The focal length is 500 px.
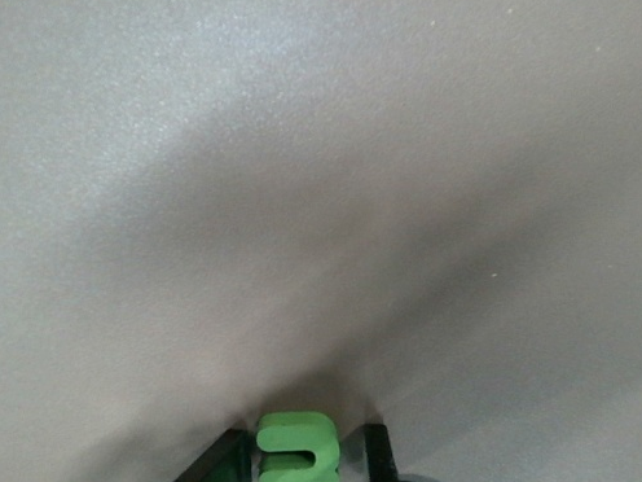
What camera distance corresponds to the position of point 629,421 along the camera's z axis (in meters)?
0.157

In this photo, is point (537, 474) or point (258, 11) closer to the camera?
point (258, 11)

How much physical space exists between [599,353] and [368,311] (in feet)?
0.245

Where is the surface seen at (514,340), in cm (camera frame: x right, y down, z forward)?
(5.9, 3.0, 14.9)

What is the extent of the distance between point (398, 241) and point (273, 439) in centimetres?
6.7

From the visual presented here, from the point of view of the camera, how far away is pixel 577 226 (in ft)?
0.472

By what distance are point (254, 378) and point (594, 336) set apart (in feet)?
0.343

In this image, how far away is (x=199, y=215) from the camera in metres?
0.137

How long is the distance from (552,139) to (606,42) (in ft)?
0.094

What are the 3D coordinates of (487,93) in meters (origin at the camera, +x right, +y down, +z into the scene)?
(0.045, -0.039, 0.135)

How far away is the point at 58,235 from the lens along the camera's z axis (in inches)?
5.34

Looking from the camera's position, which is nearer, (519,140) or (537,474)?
(519,140)

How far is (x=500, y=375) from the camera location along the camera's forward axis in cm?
15.1

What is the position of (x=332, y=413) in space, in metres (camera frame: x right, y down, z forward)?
(0.003, 0.053, 0.150)

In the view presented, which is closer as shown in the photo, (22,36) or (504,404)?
(22,36)

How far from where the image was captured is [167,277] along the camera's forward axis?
0.140 metres

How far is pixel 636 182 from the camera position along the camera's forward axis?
142 millimetres

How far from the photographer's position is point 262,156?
0.443ft

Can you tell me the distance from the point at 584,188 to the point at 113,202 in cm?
13.1

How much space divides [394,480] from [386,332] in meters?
0.041

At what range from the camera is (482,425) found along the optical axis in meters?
0.154
